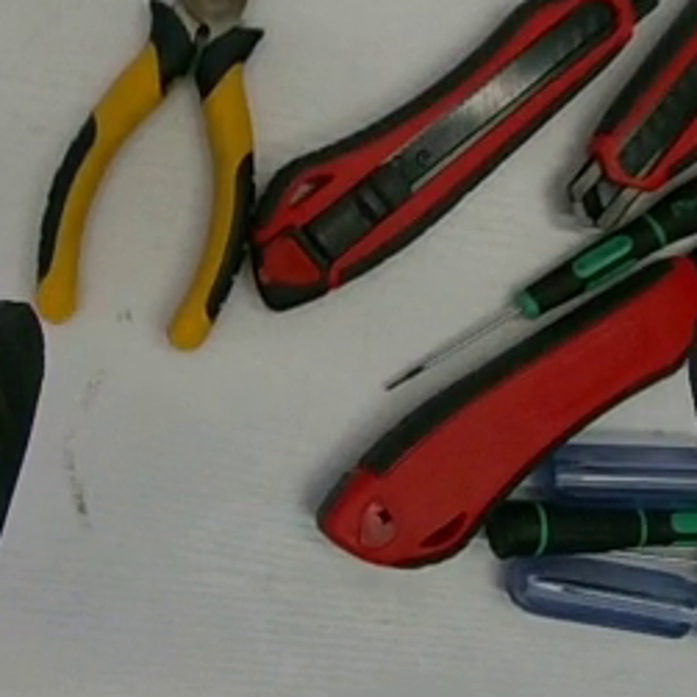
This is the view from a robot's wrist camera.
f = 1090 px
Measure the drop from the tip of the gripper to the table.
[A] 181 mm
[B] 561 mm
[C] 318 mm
A
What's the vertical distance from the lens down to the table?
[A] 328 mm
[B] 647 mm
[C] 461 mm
A
